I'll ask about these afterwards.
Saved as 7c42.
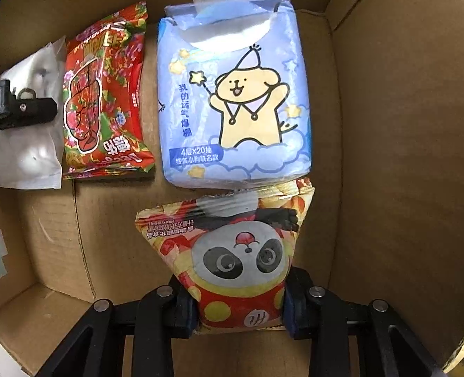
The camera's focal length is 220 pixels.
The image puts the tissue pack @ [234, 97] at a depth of 9.6 centimetres.
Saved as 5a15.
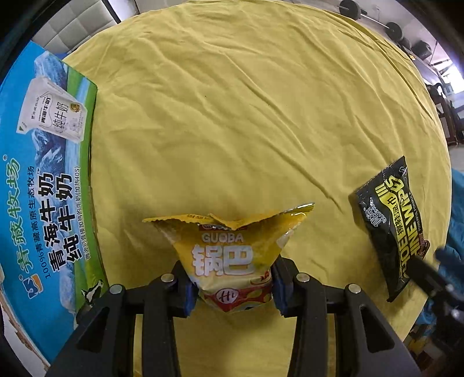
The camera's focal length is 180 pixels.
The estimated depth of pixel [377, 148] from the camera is 13.6 centimetres.
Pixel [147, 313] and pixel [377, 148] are 22.3 centimetres apart.
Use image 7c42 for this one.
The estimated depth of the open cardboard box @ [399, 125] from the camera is 7.0 centimetres.
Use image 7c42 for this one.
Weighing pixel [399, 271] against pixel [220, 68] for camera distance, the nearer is pixel [399, 271].
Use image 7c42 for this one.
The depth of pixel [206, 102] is 9.8 centimetres.
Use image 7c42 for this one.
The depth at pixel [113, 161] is 12.2 centimetres.
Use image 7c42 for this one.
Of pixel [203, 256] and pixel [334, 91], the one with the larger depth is pixel [334, 91].
